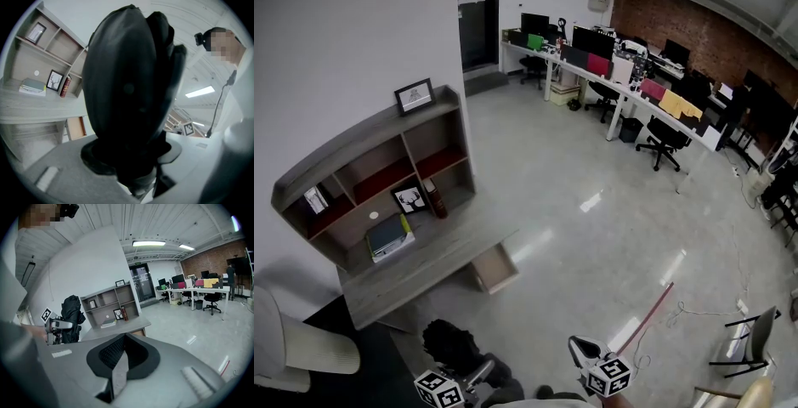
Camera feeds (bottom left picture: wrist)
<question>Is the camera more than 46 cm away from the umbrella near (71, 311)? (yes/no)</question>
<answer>No.</answer>
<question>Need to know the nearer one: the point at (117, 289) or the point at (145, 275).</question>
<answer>The point at (117, 289) is the nearer one.</answer>
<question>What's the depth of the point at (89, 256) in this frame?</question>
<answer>Around 89.0 cm.</answer>
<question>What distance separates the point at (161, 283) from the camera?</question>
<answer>About 297.9 cm.</answer>
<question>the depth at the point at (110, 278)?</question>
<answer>The depth is 99.6 cm.</answer>
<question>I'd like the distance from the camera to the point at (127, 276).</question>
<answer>Estimated at 100.9 cm.</answer>
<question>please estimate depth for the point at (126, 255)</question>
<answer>Looks like 223.4 cm.</answer>
